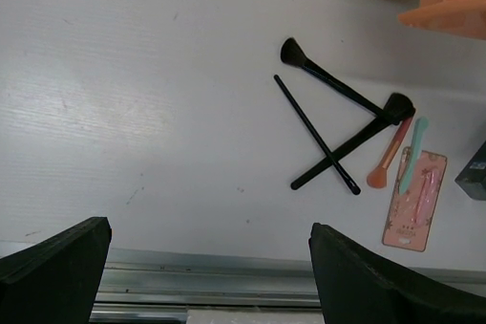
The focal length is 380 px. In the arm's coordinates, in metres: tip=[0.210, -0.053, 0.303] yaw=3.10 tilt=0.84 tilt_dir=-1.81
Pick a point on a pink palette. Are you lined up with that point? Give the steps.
Pink palette: at (412, 208)
Going straight down, the gripper lands at: (164, 183)
Offset right in the picture: about 0.332 m
Offset up in the picture: about -0.037 m
Picture right, in the arm's axes = (cos(yaw), sin(yaw)) = (cos(3.10), sin(3.10)) = (-0.999, 0.042)
Picture up, in the arm's axes = (-sin(yaw), cos(yaw)) = (-0.042, -0.999)
Move = offset right * picture right + offset up * picture up = 0.332 * (-0.999, 0.042) + (-0.037) * (-0.042, -0.999) = (-0.330, 0.051) m
Goal = tip + move = (0.210, -0.053) + (-0.330, 0.051) = (-0.120, -0.002) m
Distance to move = sqrt((-0.330)^2 + 0.051^2) = 0.334 m
Lined up (within 0.02 m)? 0.334 >= 0.02, so no
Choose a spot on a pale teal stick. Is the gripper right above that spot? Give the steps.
Pale teal stick: at (420, 125)
Going straight down, the gripper lands at: (164, 183)
Offset right in the picture: about 0.334 m
Offset up in the picture: about 0.075 m
Picture right, in the arm's axes = (cos(yaw), sin(yaw)) = (cos(3.10), sin(3.10)) = (-0.999, 0.042)
Picture up, in the arm's axes = (-sin(yaw), cos(yaw)) = (-0.042, -0.999)
Move = offset right * picture right + offset up * picture up = 0.334 * (-0.999, 0.042) + 0.075 * (-0.042, -0.999) = (-0.337, -0.061) m
Goal = tip + move = (0.210, -0.053) + (-0.337, -0.061) = (-0.127, -0.114) m
Distance to move = sqrt((-0.337)^2 + (-0.061)^2) = 0.342 m
Lined up (within 0.02 m)? 0.342 >= 0.02, so no
